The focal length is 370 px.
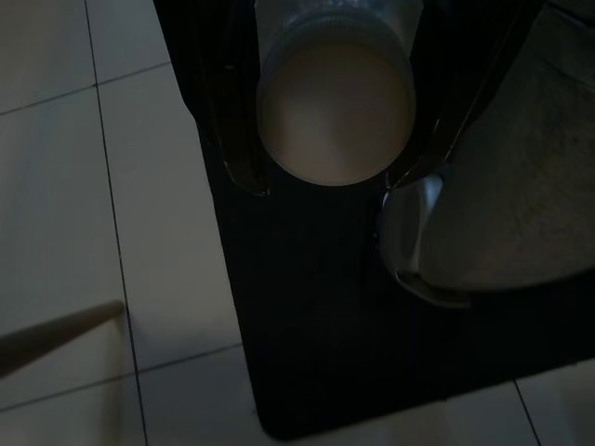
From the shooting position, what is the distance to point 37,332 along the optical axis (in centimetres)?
33.9

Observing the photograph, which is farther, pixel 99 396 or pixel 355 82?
pixel 99 396

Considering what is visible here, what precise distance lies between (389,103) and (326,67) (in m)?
0.015

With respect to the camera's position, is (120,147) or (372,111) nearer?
(372,111)

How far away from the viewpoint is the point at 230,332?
1.587 ft

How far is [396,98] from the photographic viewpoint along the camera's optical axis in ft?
0.245

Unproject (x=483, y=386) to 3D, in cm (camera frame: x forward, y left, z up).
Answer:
(43.6, -22.3, -18.9)

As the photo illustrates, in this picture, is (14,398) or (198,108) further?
(14,398)

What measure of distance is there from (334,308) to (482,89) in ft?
1.391

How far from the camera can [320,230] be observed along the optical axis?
0.495 metres

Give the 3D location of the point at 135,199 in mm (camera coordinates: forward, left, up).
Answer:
(547, 243, 45)

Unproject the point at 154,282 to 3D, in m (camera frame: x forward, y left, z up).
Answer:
(0.510, 0.199, -0.075)

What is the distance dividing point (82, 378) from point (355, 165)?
54.6 cm

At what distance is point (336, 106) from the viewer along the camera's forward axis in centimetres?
7.7

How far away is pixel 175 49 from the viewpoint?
2.50 inches

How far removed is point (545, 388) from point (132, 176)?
620 mm

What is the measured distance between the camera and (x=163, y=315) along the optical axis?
498mm

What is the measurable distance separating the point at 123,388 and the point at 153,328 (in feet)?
0.280

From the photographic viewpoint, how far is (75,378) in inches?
19.20

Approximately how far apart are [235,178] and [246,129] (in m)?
0.018

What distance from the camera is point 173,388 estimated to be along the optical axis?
47.5cm
